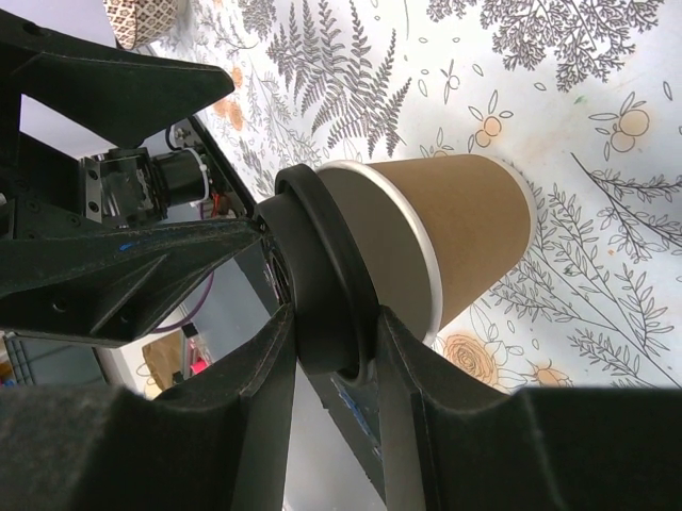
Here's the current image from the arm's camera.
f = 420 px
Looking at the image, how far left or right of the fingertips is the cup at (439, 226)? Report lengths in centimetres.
3.7 to the right
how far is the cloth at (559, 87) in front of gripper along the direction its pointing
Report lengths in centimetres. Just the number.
8.7
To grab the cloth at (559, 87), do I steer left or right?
right
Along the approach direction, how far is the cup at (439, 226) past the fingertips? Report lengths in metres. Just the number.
0.027
